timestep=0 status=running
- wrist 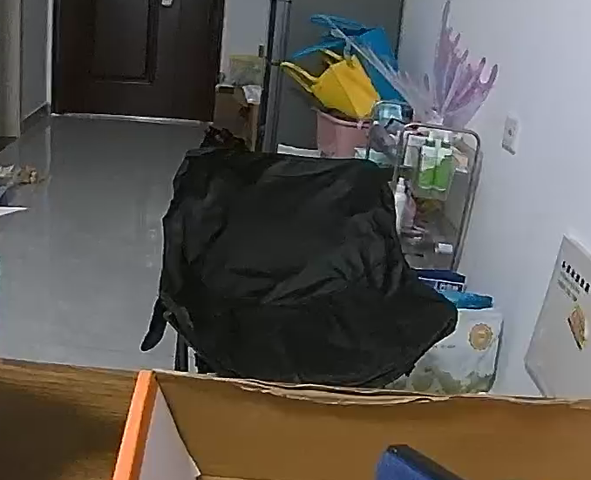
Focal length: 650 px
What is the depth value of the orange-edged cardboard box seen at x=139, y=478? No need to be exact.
About 0.2 m
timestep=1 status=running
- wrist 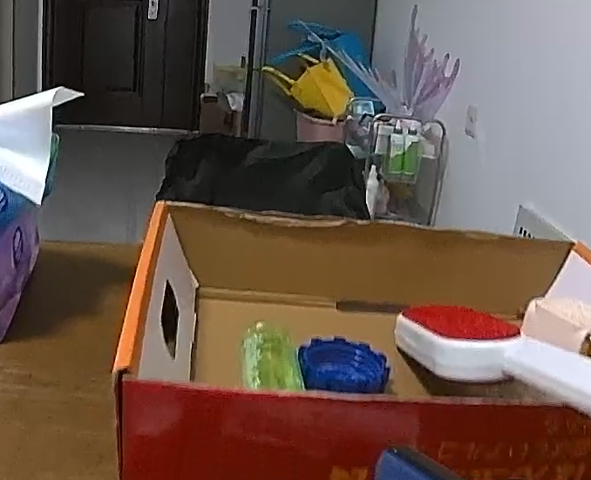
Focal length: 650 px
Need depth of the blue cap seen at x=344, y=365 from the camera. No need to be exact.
About 0.4 m
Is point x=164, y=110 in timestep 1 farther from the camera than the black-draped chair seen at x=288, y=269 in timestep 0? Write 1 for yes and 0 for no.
1
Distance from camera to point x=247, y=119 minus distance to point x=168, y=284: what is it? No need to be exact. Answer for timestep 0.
About 2.7 m
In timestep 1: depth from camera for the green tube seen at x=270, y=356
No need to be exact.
About 0.3 m
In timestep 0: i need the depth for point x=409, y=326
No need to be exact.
About 1.2 m
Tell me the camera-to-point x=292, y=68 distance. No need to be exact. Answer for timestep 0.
About 2.5 m
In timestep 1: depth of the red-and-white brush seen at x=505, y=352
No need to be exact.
About 0.3 m
